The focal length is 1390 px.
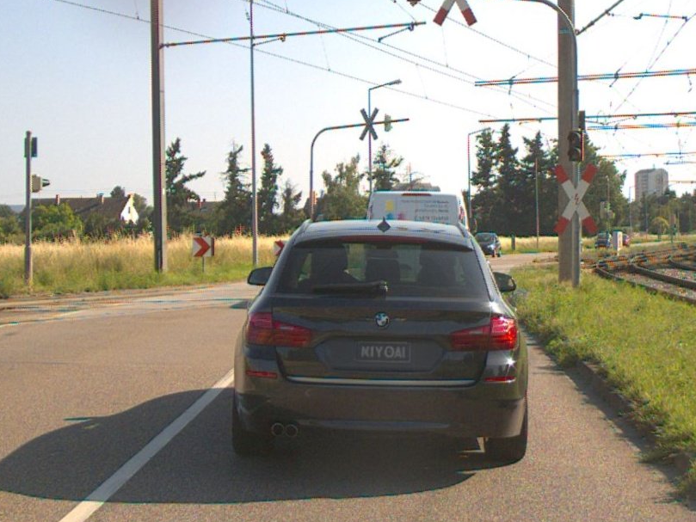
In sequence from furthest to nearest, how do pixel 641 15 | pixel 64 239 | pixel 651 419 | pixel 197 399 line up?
pixel 64 239
pixel 641 15
pixel 197 399
pixel 651 419

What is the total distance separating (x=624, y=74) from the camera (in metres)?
56.3

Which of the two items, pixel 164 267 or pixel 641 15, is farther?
pixel 164 267

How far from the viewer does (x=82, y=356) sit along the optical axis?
48.9 feet

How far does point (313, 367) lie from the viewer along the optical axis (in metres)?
7.85

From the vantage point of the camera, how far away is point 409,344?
26.0 ft

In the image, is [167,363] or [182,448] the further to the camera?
[167,363]

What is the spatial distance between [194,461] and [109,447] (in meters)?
0.76

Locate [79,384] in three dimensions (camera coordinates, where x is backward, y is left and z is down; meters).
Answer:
(-12.40, 2.37, 1.04)

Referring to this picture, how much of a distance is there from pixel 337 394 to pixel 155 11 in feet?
94.9

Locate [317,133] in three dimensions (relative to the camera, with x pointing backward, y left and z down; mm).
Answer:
(-56083, 1219, -4924)

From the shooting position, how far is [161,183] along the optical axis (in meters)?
35.5

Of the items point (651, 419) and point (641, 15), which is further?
point (641, 15)

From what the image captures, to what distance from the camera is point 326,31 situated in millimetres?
33364

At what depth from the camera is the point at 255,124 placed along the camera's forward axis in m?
45.8

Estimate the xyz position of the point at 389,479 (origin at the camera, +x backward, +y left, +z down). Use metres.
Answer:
(-8.11, -0.24, 1.21)

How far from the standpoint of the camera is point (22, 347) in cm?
1561

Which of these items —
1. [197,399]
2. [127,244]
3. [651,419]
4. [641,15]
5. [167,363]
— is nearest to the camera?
[651,419]

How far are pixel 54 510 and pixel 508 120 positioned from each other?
169 ft

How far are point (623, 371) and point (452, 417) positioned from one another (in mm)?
4442

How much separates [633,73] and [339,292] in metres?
50.2

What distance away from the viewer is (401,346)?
311 inches

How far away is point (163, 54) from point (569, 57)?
1145cm
